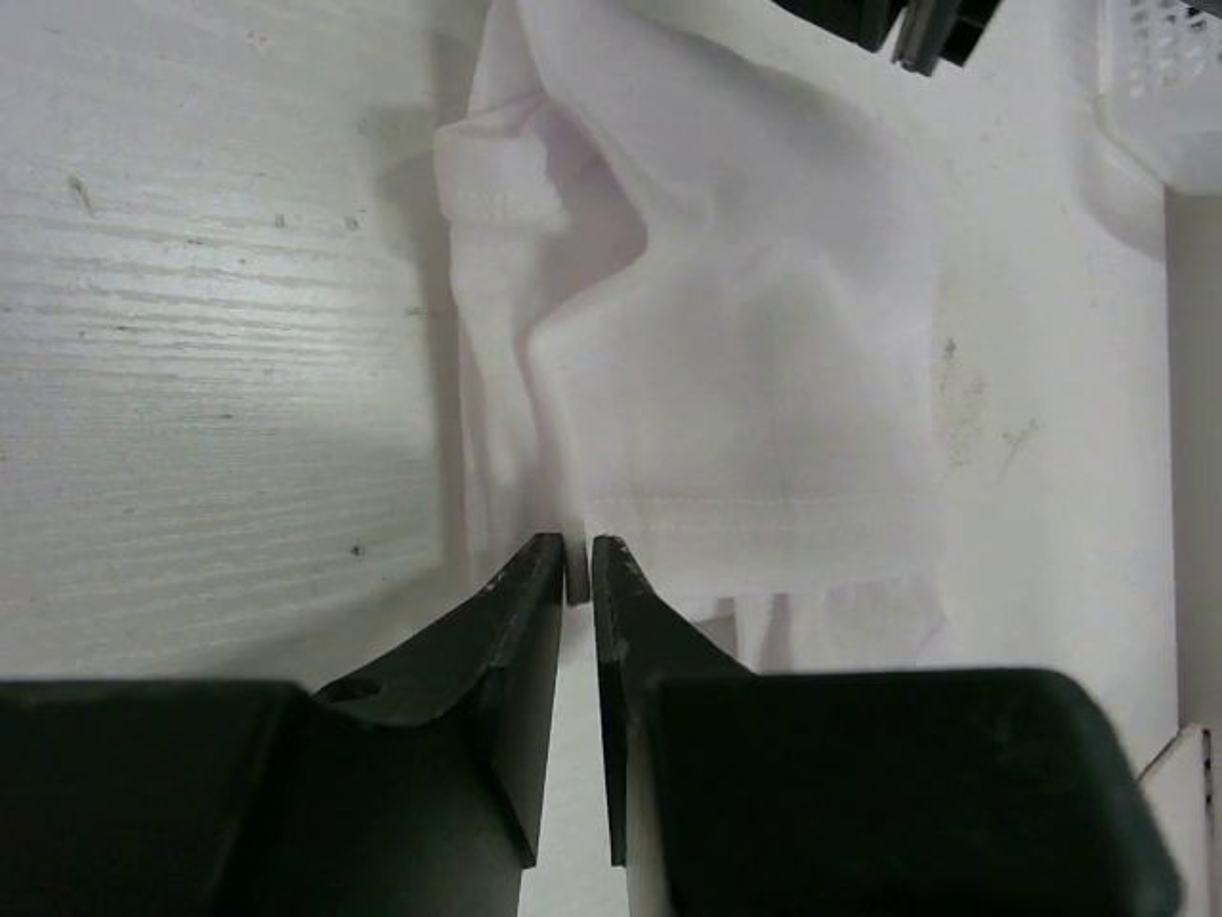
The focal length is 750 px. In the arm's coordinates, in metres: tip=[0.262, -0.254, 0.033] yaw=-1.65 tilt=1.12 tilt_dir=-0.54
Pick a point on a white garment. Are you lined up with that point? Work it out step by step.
White garment: pixel (697, 276)
Going straight down, the gripper lands at: (510, 548)
Gap right in the picture ≈ 0.051 m
Gap up in the picture ≈ 0.069 m
Picture right, in the arm's axes = (cos(yaw), sin(yaw)) = (cos(-1.65), sin(-1.65)) = (-0.079, -0.997)
Picture up, in the arm's axes = (-sin(yaw), cos(yaw)) = (0.997, -0.079)
Move = gap right · picture right + gap up · picture up = 0.051 · (-0.079, -0.997) + 0.069 · (0.997, -0.079) = (0.065, -0.056) m
Target = tip + move = (0.262, -0.254) + (0.065, -0.056) = (0.327, -0.310) m
Distance to move = √(0.065² + (-0.056)²) = 0.086 m
Lined up (within 0.02 m)? 0.086 ≥ 0.02, so no
